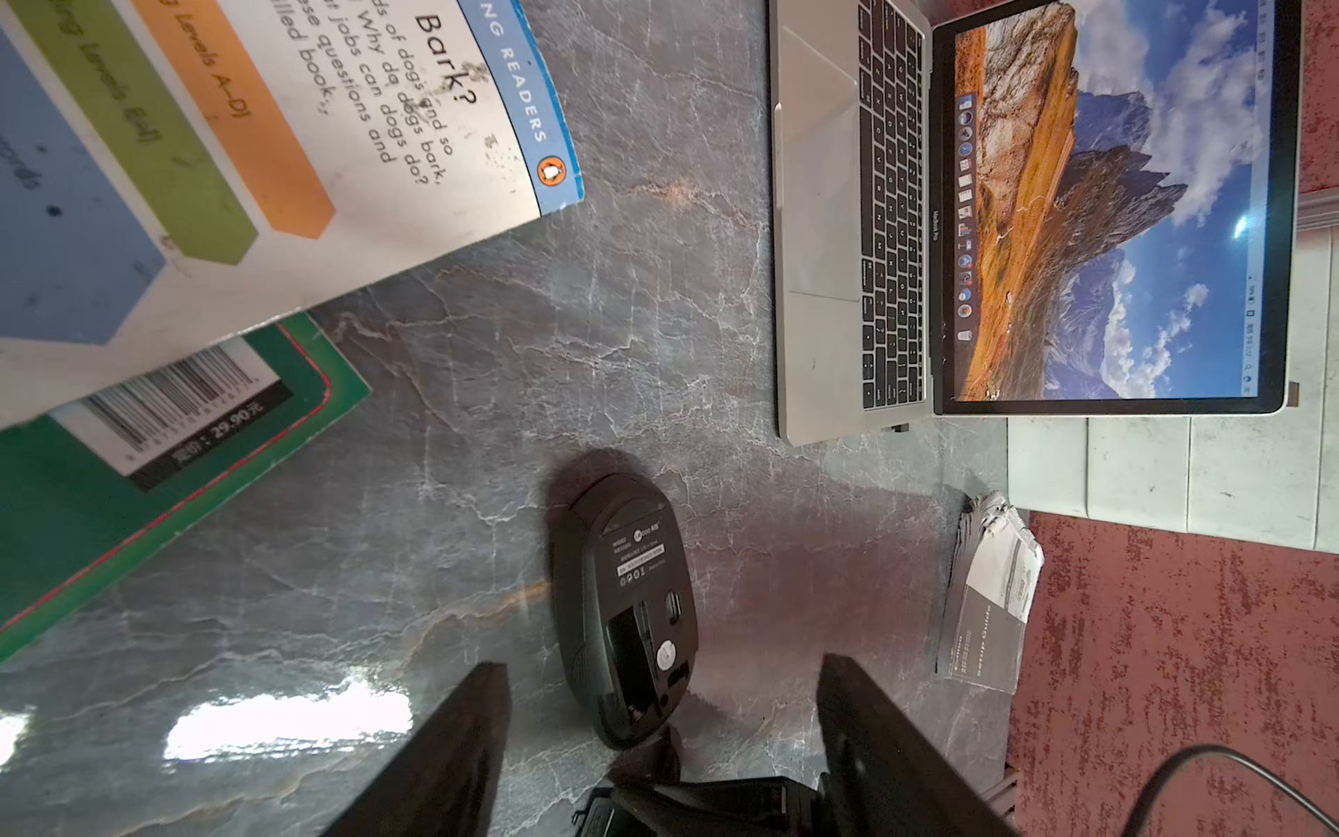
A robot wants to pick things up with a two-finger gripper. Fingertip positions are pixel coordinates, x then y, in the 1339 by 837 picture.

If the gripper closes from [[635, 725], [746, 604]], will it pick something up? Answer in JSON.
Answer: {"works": false, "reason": "slips"}

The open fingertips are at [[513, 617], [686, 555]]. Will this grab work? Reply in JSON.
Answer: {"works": true}

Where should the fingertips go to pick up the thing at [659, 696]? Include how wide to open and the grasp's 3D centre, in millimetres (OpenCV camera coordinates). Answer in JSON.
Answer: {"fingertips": [[509, 608], [688, 555]], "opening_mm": 87, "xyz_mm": [-22, 63, 195]}

